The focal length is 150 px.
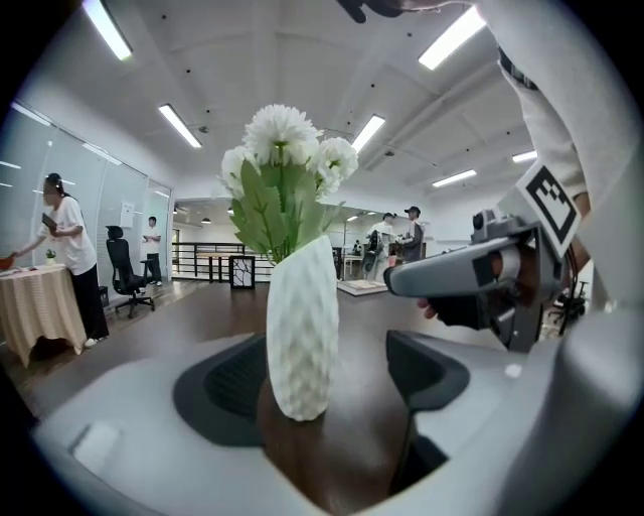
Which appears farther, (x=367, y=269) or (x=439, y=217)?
(x=439, y=217)

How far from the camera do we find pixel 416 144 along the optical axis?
2620 mm

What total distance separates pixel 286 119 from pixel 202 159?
4.775 metres

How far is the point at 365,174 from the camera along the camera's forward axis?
3.916 metres

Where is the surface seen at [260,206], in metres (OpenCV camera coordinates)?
(-0.052, -0.041, 0.112)

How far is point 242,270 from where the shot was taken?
632 mm

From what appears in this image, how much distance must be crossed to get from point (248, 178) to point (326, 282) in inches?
4.04

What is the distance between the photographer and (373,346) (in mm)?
284

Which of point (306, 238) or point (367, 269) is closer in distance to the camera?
point (306, 238)

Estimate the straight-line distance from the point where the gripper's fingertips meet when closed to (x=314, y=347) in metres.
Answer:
0.026

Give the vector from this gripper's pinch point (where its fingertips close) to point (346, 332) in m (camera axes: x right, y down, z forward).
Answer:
(0.044, 0.126, 0.234)

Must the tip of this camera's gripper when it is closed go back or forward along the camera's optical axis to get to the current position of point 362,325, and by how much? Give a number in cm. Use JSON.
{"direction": "forward", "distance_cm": 27.1}

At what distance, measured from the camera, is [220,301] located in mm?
465

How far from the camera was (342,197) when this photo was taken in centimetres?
379.1

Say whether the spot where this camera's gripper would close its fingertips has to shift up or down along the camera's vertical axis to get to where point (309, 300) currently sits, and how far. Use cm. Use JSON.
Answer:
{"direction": "up", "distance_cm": 2.1}

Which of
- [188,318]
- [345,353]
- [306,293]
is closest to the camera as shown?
[306,293]

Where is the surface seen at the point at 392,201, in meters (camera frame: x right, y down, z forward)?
(2.021, -1.700, 4.177)

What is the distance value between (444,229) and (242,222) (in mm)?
5811

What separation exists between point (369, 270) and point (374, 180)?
2.777 m

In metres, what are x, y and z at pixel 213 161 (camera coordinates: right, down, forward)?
(-2.793, -2.410, 2.927)

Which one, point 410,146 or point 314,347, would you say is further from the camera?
point 410,146

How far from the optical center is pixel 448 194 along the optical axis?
155.73 inches

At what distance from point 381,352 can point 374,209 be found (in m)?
4.281

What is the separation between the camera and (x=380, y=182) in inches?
159.31

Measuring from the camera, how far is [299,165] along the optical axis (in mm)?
116

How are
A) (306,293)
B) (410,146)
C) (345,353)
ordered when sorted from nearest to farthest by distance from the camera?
(306,293) < (345,353) < (410,146)

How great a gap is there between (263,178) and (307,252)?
0.072 meters
